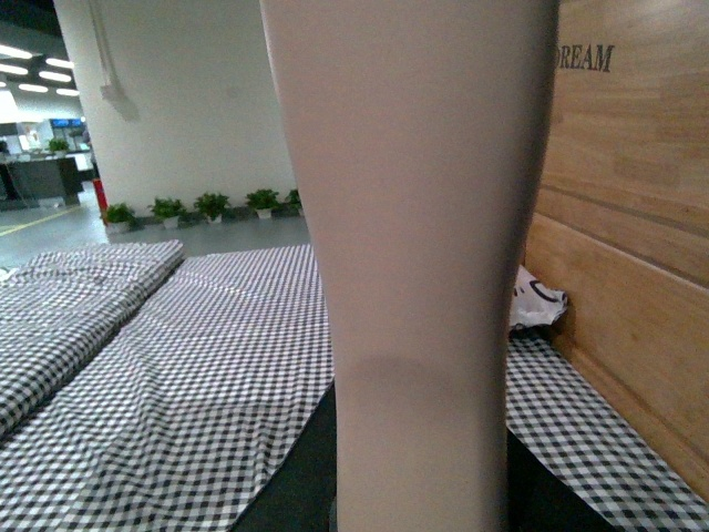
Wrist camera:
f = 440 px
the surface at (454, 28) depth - 58 millimeters.
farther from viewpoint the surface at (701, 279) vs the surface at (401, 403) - The surface at (701, 279).
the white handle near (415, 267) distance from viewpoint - 64 millimeters.
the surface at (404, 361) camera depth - 67 millimeters.
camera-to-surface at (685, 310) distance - 569 millimeters.
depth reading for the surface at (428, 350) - 66 millimeters.
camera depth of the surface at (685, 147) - 552 millimeters.
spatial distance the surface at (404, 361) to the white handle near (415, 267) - 14 millimeters.
